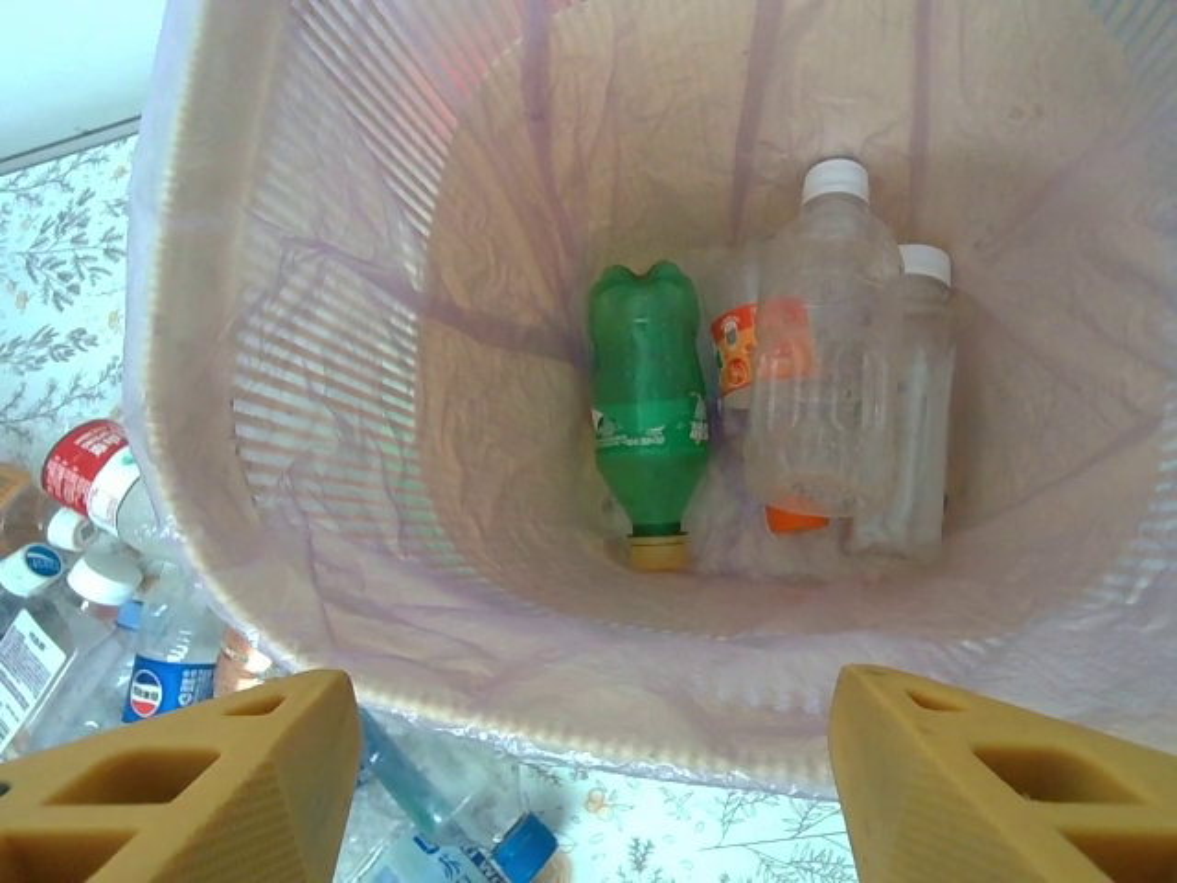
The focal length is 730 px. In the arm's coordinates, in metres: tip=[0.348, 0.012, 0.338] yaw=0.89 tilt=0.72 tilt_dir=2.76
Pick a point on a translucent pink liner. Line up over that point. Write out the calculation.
Translucent pink liner: at (276, 276)
Spot straight below the gripper: (644, 678)
Error right in the picture ≈ -0.095 m
Error up in the picture ≈ 0.094 m
Picture right, in the arm's axes = (cos(yaw), sin(yaw)) = (cos(0.89), sin(0.89)) = (0.629, 0.777)
Picture up, in the arm's axes = (-sin(yaw), cos(yaw)) = (-0.777, 0.629)
Move = error right × picture right + error up × picture up = -0.095 × (0.629, 0.777) + 0.094 × (-0.777, 0.629) = (-0.133, -0.015) m
New position = tip + move = (0.348, 0.012) + (-0.133, -0.015) = (0.215, -0.003) m
Length of the move = √((-0.133)² + (-0.015)²) = 0.134 m
Lined up before the move (within 0.02 m)? 0.134 ≥ 0.02, so no
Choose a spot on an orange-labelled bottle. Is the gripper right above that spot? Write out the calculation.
Orange-labelled bottle: at (819, 396)
Spot straight below the gripper: (644, 678)
Error right in the picture ≈ 0.044 m
Error up in the picture ≈ 0.104 m
Picture right, in the arm's axes = (cos(yaw), sin(yaw)) = (cos(0.89), sin(0.89)) = (0.629, 0.777)
Picture up, in the arm's axes = (-sin(yaw), cos(yaw)) = (-0.777, 0.629)
Move = error right × picture right + error up × picture up = 0.044 × (0.629, 0.777) + 0.104 × (-0.777, 0.629) = (-0.053, 0.100) m
New position = tip + move = (0.348, 0.012) + (-0.053, 0.100) = (0.295, 0.112) m
Length of the move = √((-0.053)² + 0.100²) = 0.113 m
Lined up (within 0.02 m)? 0.113 ≥ 0.02, so no
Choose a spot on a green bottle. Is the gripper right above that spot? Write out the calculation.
Green bottle: at (648, 414)
Spot straight below the gripper: (644, 678)
Error right in the picture ≈ -0.040 m
Error up in the picture ≈ 0.108 m
Picture right, in the arm's axes = (cos(yaw), sin(yaw)) = (cos(0.89), sin(0.89)) = (0.629, 0.777)
Picture up, in the arm's axes = (-sin(yaw), cos(yaw)) = (-0.777, 0.629)
Move = error right × picture right + error up × picture up = -0.040 × (0.629, 0.777) + 0.108 × (-0.777, 0.629) = (-0.109, 0.037) m
New position = tip + move = (0.348, 0.012) + (-0.109, 0.037) = (0.239, 0.049) m
Length of the move = √((-0.109)² + 0.037²) = 0.115 m
Lined up (within 0.02 m)? 0.115 ≥ 0.02, so no
